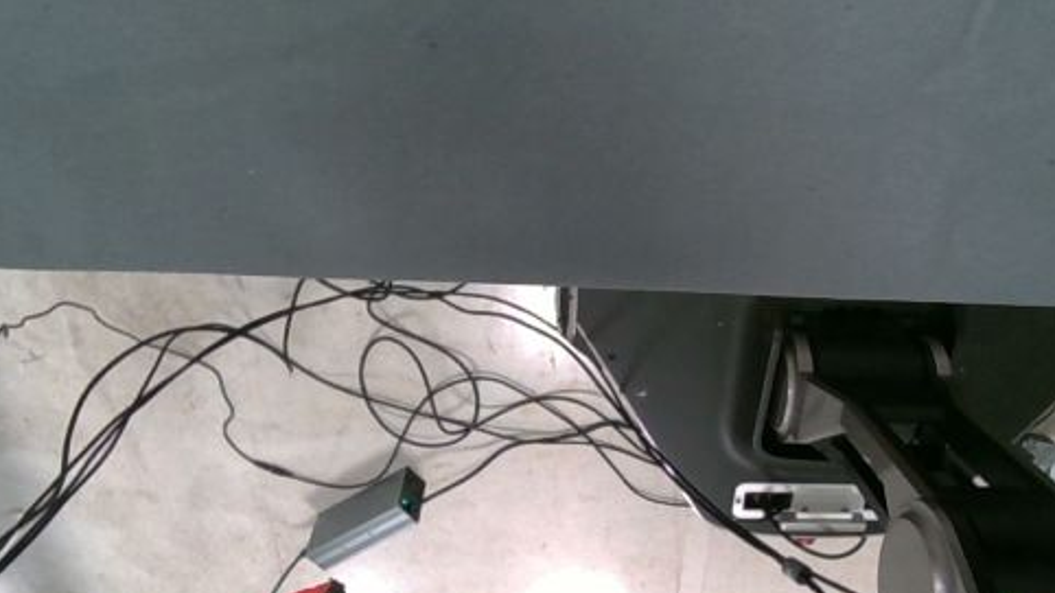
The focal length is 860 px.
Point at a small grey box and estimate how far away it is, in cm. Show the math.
Location: (366, 519)
Edges: (305, 552), (423, 486)
Size in pixels = √((423 − 305)² + (552 − 486)²) = 135 px
Actual size ≈ 23.7 cm
Depth = focal length × actual size / size in pixels = 860 × 23.7 / 135 = 151.0 cm
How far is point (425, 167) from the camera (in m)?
0.210
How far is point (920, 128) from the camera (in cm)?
20.9
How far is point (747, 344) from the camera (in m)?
0.919
